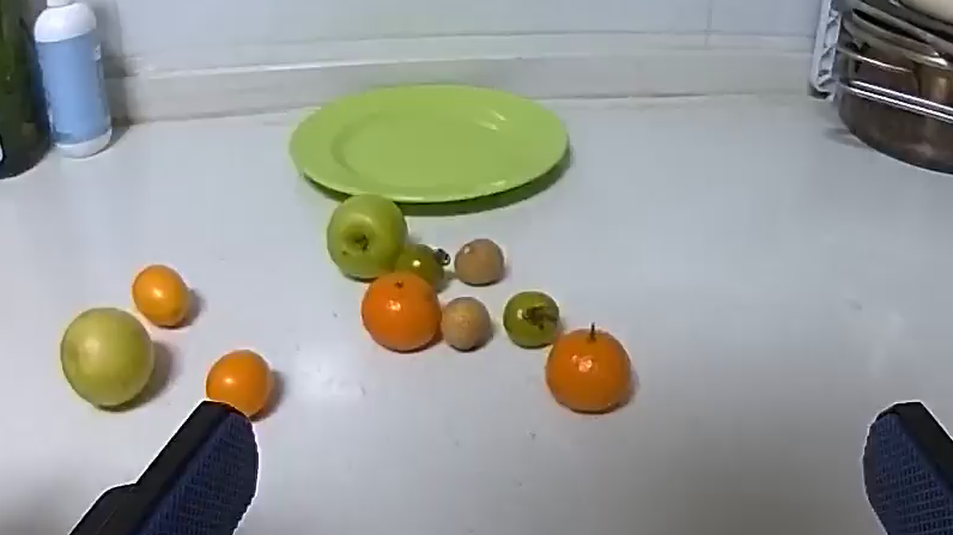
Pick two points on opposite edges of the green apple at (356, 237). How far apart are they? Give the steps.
Actual size ≈ 4.7 cm
Opposite edges: (327, 237), (405, 237)
Size in pixels = 405 − 327 = 78 px
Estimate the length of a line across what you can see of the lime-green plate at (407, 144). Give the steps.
Actual size ≈ 22.3 cm
Opposite edges: (290, 144), (568, 144)
Size in pixels = 568 − 290 = 278 px
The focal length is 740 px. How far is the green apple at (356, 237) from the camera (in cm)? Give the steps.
Depth = focal length × actual size / size in pixels = 740 × 4.7 / 78 = 44.6 cm
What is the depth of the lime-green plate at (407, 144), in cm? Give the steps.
Depth = focal length × actual size / size in pixels = 740 × 22.3 / 278 = 59.4 cm
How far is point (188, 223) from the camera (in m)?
0.48
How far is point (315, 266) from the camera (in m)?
0.45
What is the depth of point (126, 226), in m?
0.47
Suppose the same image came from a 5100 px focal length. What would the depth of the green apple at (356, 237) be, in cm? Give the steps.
Depth = focal length × actual size / size in pixels = 5100 × 4.7 / 78 = 307.3 cm
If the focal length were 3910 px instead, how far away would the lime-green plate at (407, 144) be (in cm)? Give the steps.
Depth = focal length × actual size / size in pixels = 3910 × 22.3 / 278 = 313.6 cm
